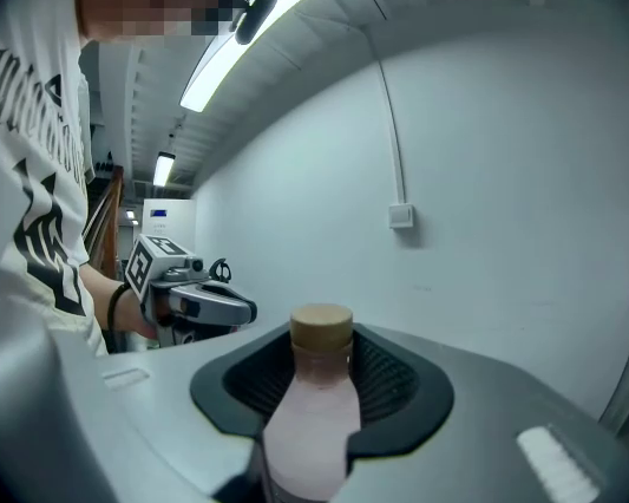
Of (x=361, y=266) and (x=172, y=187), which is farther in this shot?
(x=172, y=187)

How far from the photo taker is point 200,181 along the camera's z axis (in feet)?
8.690

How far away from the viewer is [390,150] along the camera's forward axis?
0.647 meters

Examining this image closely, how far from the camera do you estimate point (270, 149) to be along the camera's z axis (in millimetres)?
1215

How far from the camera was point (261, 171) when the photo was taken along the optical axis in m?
1.296

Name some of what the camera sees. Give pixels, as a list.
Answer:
- small bottle (313,418)

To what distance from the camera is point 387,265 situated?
2.258ft

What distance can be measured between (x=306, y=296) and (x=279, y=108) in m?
1.425

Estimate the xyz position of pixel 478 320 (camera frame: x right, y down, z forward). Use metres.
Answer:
(0.563, 0.253, 0.464)

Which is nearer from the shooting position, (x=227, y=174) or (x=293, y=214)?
(x=293, y=214)

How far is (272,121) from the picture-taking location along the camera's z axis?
1.219 meters

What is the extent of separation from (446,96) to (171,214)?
12.054 ft

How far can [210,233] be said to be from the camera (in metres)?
2.128

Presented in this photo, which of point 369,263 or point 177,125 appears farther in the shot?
point 177,125

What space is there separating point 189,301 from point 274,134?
4.581ft

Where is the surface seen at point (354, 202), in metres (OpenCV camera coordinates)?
(0.182, -0.222, 0.775)

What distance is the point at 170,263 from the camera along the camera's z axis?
0.199 meters

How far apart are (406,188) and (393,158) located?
0.141m
